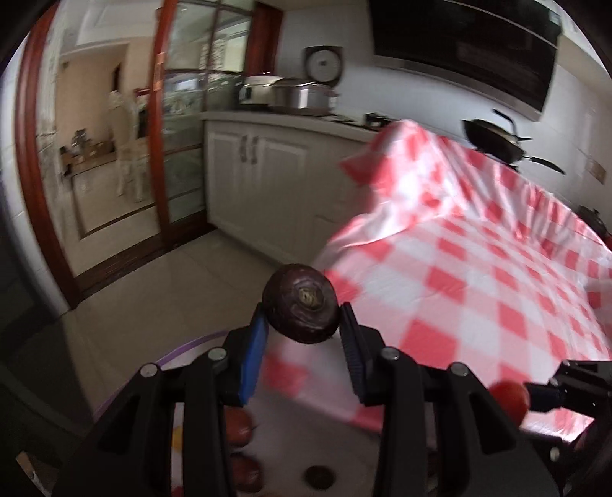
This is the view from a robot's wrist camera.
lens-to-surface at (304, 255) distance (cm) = 106.6
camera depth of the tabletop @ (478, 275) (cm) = 27.7
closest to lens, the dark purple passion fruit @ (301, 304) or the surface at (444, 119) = dark purple passion fruit @ (301, 304)
